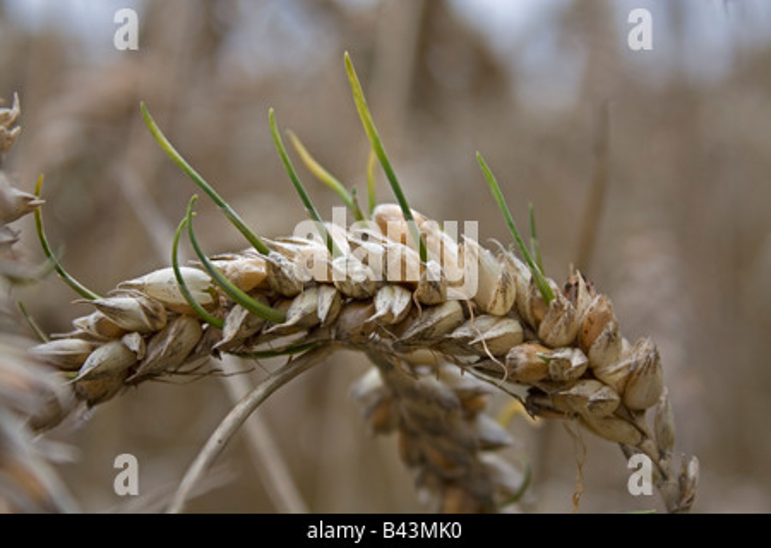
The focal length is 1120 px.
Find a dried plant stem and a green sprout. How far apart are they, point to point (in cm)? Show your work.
Dried plant stem: at (239, 422), depth ≈ 14.6 cm
Green sprout: at (382, 158), depth ≈ 14.7 cm
Difference in the image plane ≈ 3.9 cm
Depth difference = 14.7 − 14.6 = 0.1 cm
Total distance = √(difference in the image plane² + depth difference²) = √(3.9² + 0.1²) = 3.9 cm
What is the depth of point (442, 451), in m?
0.196
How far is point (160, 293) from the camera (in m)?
0.150
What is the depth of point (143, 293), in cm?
15.0
